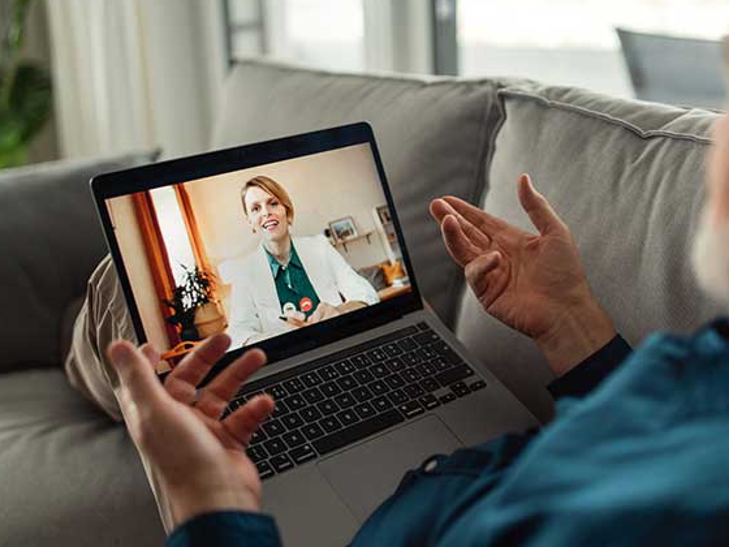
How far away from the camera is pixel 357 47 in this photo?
2877 millimetres

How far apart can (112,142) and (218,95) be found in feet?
1.47

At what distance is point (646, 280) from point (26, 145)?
11.0 feet

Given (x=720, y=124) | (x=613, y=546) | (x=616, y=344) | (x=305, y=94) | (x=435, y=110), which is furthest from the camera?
(x=305, y=94)

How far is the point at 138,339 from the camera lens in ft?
3.13

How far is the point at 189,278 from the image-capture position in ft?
3.26

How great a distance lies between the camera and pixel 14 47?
3.60 m

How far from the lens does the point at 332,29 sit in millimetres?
2945

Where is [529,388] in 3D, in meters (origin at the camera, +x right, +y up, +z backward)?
(0.21, -0.15, -1.13)

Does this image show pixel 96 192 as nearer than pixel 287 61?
Yes

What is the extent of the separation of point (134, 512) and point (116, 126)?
2449 millimetres

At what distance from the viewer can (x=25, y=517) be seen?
121 cm

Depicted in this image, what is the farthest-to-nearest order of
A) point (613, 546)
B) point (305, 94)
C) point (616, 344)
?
point (305, 94)
point (616, 344)
point (613, 546)

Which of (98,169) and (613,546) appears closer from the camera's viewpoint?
(613,546)

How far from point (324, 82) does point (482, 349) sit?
0.73m

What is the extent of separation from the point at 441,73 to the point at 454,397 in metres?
1.77

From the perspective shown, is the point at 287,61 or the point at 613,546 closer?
the point at 613,546

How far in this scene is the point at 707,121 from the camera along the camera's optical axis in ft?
3.46

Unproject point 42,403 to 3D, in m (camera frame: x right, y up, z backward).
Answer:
(-0.55, -0.22, -1.55)

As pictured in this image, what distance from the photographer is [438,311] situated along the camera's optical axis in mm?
1360

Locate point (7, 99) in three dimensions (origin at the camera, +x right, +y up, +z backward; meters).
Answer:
(-1.44, 0.70, -3.68)

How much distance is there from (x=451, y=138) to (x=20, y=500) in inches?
31.8

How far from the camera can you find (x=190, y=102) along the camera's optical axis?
138 inches
